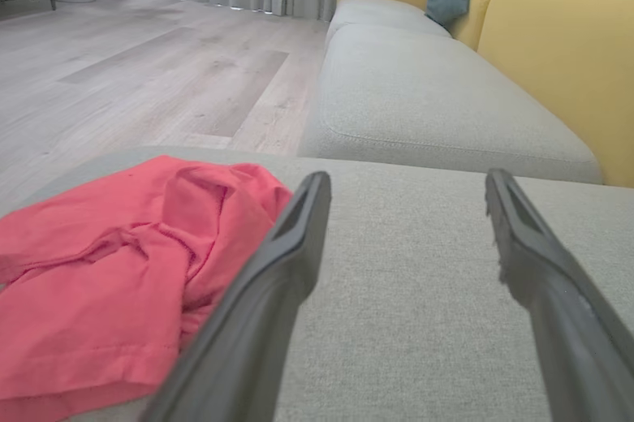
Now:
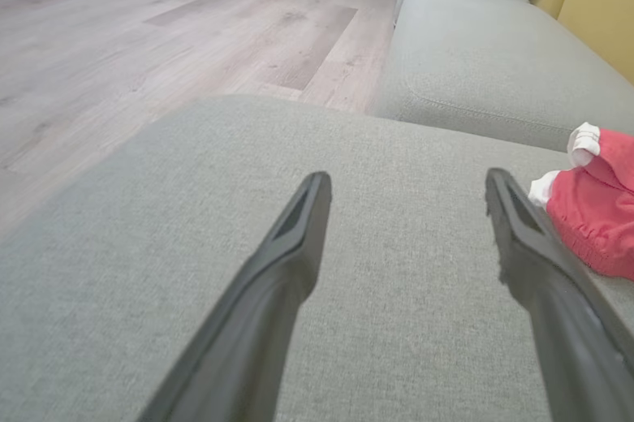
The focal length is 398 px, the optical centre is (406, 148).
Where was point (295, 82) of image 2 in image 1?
[224, 129]
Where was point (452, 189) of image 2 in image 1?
[353, 217]
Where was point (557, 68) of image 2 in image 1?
[469, 95]
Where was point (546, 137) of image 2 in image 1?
[460, 160]
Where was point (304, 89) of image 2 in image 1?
[233, 136]
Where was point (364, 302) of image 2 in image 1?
hidden
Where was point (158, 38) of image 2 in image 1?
[74, 96]
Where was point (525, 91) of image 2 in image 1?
[439, 118]
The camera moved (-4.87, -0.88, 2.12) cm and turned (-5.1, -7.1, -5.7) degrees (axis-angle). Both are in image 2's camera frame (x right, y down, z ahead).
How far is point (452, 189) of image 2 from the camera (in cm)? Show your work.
In image 1: (353, 217)
Lens distortion: small
Corrected for the turn = (353, 217) rotated by (5.1, 7.1, 5.7) degrees = (398, 177)
Disparity in x = 398 - 452 = -54 px
Pixels from centre = 398 - 406 = -8 px
Depth = (focal length · move right - pixels from centre · move ahead) / disparity = (398 · (-4.87) - (-8) · 2.12) / (-54) = (-1938.26 - (-16.96)) / (-54) = -1921.3 / (-54) = 35.6 cm
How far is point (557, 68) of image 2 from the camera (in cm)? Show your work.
In image 1: (469, 95)
Lens distortion: small
Corrected for the turn = (469, 95) rotated by (5.1, 7.1, 5.7) degrees = (529, 66)
Disparity in x = 529 - 557 = -28 px
Pixels from centre = 529 - 406 = 123 px
Depth = (focal length · move right - pixels from centre · move ahead) / disparity = (398 · (-4.87) - 123 · 2.12) / (-28) = (-1938.26 - 260.76) / (-28) = -2199.02 / (-28) = 78.5 cm
